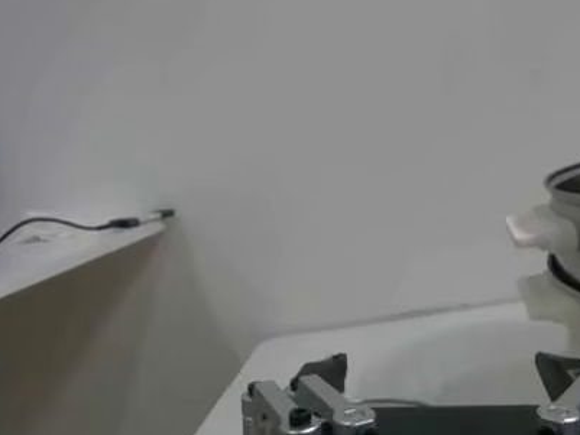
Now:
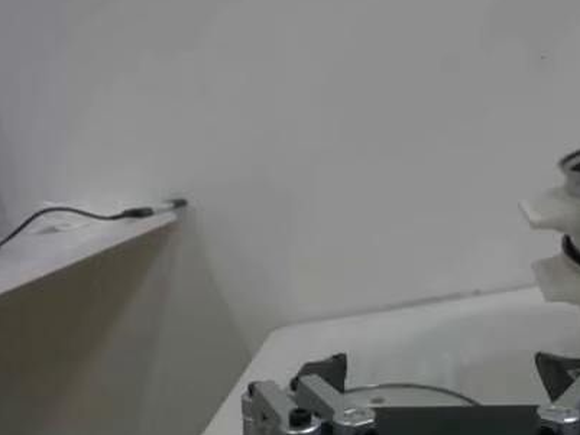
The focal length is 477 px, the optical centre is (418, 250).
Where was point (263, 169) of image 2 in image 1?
[253, 180]
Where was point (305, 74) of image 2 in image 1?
[296, 86]
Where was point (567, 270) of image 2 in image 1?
[552, 289]
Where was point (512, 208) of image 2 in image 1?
[501, 222]
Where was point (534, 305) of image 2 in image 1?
[519, 322]
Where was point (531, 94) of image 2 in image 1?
[521, 109]
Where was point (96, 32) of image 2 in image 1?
[85, 41]
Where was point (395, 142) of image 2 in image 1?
[385, 155]
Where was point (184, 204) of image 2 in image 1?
[171, 214]
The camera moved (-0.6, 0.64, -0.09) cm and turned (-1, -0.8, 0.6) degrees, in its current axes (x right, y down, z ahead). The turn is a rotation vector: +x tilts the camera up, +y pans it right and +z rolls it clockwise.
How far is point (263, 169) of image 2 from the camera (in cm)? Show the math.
In image 1: (253, 180)
Lens distortion: small
Without the rotation = (253, 180) rotated by (1, 0.8, -0.6) degrees = (259, 174)
Disparity in y = 174 - 169 = 5 px, too small to triangulate
Depth by eye ~ 68.6 cm
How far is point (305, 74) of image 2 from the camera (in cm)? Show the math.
In image 1: (296, 86)
Lens distortion: small
Without the rotation = (296, 86) rotated by (1, 0.8, -0.6) degrees = (301, 78)
Disparity in x = 301 - 305 = -4 px, too small to triangulate
Depth by eye ~ 65.0 cm
